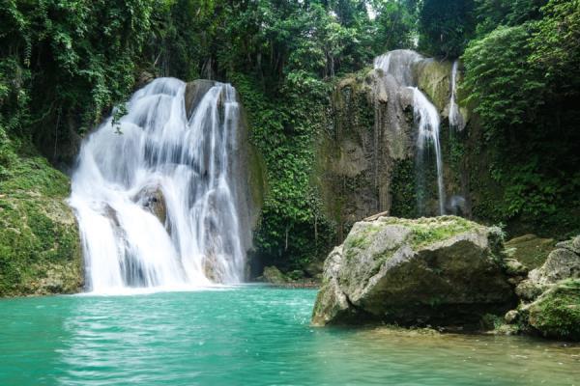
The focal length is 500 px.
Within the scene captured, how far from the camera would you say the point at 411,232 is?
6922mm

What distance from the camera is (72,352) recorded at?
5.55 metres

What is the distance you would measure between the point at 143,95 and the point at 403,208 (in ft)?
39.9

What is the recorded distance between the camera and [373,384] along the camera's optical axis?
4.29 m

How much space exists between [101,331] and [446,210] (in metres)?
16.1

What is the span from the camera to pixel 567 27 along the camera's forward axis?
1508 centimetres

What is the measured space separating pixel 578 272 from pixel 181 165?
15.6 meters

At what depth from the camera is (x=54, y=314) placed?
8.70 metres

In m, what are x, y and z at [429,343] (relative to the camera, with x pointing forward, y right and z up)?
(6.07, 1.69, -1.82)

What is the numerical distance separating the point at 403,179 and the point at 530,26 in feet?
23.3

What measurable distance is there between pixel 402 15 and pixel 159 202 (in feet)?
60.9

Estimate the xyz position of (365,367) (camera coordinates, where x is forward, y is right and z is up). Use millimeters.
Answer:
(4867, 734, -1689)

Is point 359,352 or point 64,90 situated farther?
point 64,90

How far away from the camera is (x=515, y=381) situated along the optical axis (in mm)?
4289

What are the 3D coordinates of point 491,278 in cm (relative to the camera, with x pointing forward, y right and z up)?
(684, 274, -116)

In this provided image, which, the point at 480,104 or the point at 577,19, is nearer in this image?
the point at 577,19

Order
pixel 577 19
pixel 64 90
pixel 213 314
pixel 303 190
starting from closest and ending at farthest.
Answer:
pixel 213 314, pixel 577 19, pixel 64 90, pixel 303 190

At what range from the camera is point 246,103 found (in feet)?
71.3

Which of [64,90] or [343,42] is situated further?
[343,42]

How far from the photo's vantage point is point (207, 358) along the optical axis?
5332 mm

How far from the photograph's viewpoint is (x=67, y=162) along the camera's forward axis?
19.1 m

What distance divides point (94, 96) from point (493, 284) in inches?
575

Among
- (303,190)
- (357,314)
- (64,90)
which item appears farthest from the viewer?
(303,190)
